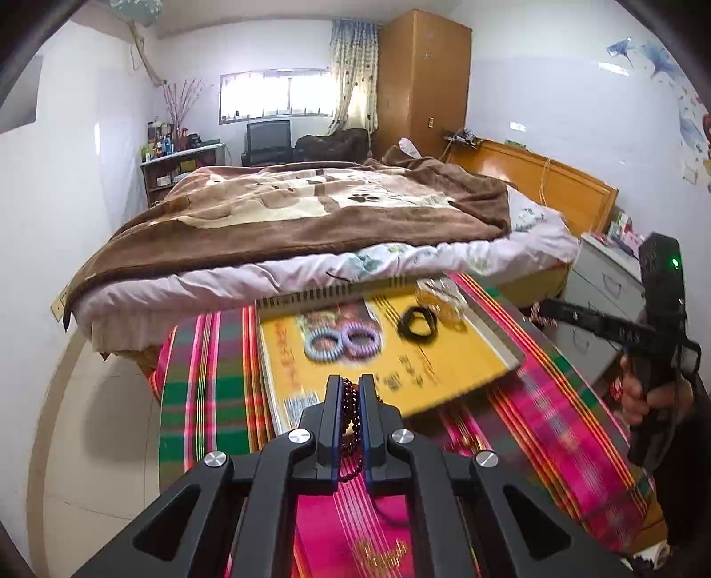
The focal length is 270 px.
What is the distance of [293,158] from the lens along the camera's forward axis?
87.71 inches

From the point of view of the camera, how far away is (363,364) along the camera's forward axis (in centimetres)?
33.6

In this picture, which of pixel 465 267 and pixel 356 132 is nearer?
pixel 465 267

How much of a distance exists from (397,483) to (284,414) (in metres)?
0.235

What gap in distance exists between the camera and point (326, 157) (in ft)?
6.755

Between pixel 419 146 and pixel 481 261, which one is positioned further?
pixel 419 146

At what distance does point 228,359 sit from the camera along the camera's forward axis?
1.090ft

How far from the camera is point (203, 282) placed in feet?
1.790

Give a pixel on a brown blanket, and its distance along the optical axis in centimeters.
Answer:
[311,214], 87.8 centimeters

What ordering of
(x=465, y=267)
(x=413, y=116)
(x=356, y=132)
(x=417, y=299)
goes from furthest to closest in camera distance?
(x=356, y=132), (x=413, y=116), (x=465, y=267), (x=417, y=299)

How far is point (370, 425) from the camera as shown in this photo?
8.4cm

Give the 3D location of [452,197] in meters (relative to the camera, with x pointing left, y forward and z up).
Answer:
(-0.526, 1.289, 0.603)

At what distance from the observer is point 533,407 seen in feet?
0.944

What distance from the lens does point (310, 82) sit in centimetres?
198.0

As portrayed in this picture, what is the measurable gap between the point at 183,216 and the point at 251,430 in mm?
718

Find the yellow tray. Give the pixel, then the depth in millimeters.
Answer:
[449, 374], 330 millimeters

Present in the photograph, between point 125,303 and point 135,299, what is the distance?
0.097ft

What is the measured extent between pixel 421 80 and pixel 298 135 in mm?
1275

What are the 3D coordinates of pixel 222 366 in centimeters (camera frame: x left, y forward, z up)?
(16.8, 32.2, -7.1)

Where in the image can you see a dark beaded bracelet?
(349, 416)
